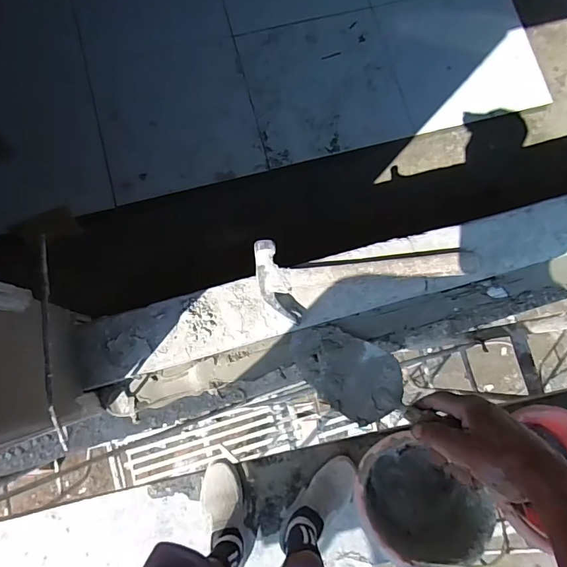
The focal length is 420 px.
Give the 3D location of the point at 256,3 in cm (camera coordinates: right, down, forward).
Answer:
(-9.3, -95.7, 143.3)

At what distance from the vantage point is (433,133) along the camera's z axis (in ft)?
4.697

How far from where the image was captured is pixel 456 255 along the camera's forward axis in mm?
507

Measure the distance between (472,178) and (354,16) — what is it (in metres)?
0.696

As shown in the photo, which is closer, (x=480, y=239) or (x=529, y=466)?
(x=529, y=466)

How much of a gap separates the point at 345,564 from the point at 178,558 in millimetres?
562

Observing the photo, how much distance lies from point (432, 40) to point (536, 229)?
3.855 ft

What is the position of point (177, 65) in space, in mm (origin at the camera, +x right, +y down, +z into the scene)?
(-369, -758, 1449)

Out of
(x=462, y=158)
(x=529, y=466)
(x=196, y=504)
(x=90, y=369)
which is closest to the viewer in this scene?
(x=529, y=466)

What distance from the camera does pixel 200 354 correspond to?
0.495 meters

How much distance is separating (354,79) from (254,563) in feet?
4.820

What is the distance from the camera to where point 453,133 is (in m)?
1.441

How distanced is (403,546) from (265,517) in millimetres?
348

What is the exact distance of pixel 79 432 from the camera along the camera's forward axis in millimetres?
1546

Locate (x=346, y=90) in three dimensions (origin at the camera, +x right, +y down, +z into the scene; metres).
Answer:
(0.208, -0.645, 1.405)

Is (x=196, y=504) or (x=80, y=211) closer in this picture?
(x=196, y=504)

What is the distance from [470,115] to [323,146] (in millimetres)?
507

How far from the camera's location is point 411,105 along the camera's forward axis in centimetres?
141.5

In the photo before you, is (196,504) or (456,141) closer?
(196,504)

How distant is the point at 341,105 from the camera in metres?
1.385

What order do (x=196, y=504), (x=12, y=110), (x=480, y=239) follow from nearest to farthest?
(x=480, y=239) < (x=196, y=504) < (x=12, y=110)

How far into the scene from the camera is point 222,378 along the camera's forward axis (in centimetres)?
54.2

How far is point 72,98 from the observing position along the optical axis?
130.0cm
